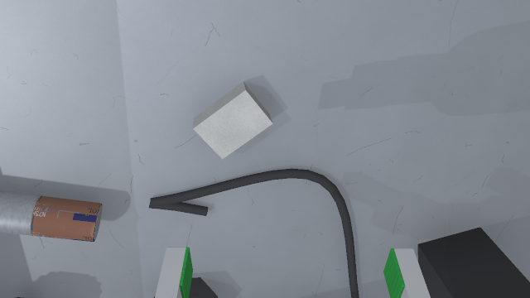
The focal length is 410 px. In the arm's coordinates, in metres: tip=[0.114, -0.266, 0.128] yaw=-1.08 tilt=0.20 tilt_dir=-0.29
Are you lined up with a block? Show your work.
Block: pixel (232, 121)
Where the gripper would land: (256, 136)
Error right in the picture ≈ -0.013 m
Error up in the picture ≈ 0.016 m
Picture right, in the arm's axes = (cos(yaw), sin(yaw)) = (cos(-1.08), sin(-1.08)) = (0.471, -0.882)
Picture up, in the arm's axes = (-sin(yaw), cos(yaw)) = (0.882, 0.471)
Move = error right * picture right + error up * picture up = -0.013 * (0.471, -0.882) + 0.016 * (0.882, 0.471) = (0.008, 0.019) m
Goal = tip + move = (0.114, -0.266) + (0.008, 0.019) = (0.122, -0.247) m
Distance to move = sqrt(0.008^2 + 0.019^2) = 0.021 m
Lined up (within 0.02 m)? 0.021 >= 0.02, so no
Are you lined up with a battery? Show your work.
Battery: pixel (49, 217)
Where the gripper would land: (256, 136)
Error right in the picture ≈ -0.109 m
Error up in the picture ≈ -0.029 m
Picture right, in the arm's axes = (cos(yaw), sin(yaw)) = (cos(-1.08), sin(-1.08)) = (0.471, -0.882)
Picture up, in the arm's axes = (-sin(yaw), cos(yaw)) = (0.882, 0.471)
Move = error right * picture right + error up * picture up = -0.109 * (0.471, -0.882) + (-0.029) * (0.882, 0.471) = (-0.077, 0.082) m
Goal = tip + move = (0.114, -0.266) + (-0.077, 0.082) = (0.037, -0.184) m
Distance to move = sqrt((-0.077)^2 + 0.082^2) = 0.112 m
Lined up (within 0.02 m)? 0.112 >= 0.02, so no
